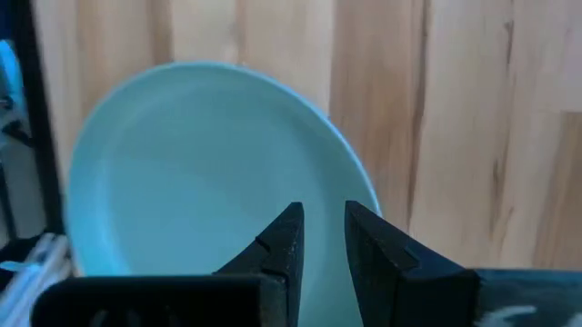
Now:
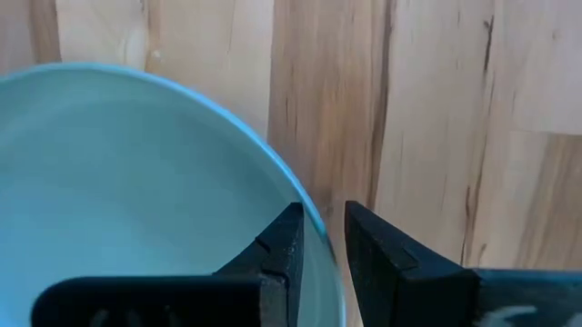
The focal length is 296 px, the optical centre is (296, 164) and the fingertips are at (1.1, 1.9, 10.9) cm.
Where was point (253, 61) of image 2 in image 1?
[317, 62]
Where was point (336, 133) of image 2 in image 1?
[383, 120]
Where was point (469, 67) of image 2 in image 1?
[494, 62]
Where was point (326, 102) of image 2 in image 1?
[374, 93]
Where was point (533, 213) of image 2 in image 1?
[555, 178]
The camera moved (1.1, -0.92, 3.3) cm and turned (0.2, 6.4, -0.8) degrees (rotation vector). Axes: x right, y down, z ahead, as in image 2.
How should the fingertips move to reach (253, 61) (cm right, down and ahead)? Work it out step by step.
Match in image 1: (317, 62)
Lens distortion: small
With the camera's turn undone = (317, 62) rotated by (-0.2, -6.4, 0.8) degrees = (285, 63)
Parallax in x = 285 - 253 = 32 px
Pixels from centre = 285 - 296 = -11 px
Depth = (focal length * move right - pixels from centre * move ahead) / parallax = (296 * 1.1 - (-11) * 3.3) / 32 = (325.6 - (-36.3)) / 32 = 361.9 / 32 = 11.3 cm
Right of the camera = (x - centre x) * depth / focal length = (253 - 296) * 11.3 / 296 = -1.6 cm
Down from the camera = (y - centre y) * depth / focal length = (61 - 164) * 11.3 / 296 = -3.9 cm
From the fingertips = (right, down, depth) - fingertips = (-1.6, -3.9, 11.3) - (1.1, 1.9, 10.9) = (-2.7, -5.8, 0.4) cm
Would the fingertips close on that exact spot? no
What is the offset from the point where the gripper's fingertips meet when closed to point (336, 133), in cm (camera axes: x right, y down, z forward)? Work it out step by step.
Match in image 1: (383, 120)
Lens distortion: small, but there's too little parallax to triangulate reliably
Depth by eye ~ 11.5 cm
Right of the camera = (x - centre x) * depth / focal length = (336 - 296) * 11.5 / 296 = 1.6 cm
Down from the camera = (y - centre y) * depth / focal length = (133 - 164) * 11.5 / 296 = -1.2 cm
From the fingertips = (right, down, depth) - fingertips = (1.6, -1.2, 11.5) - (1.1, 1.9, 10.9) = (0.5, -3.1, 0.6) cm
Would the fingertips close on that exact spot? no
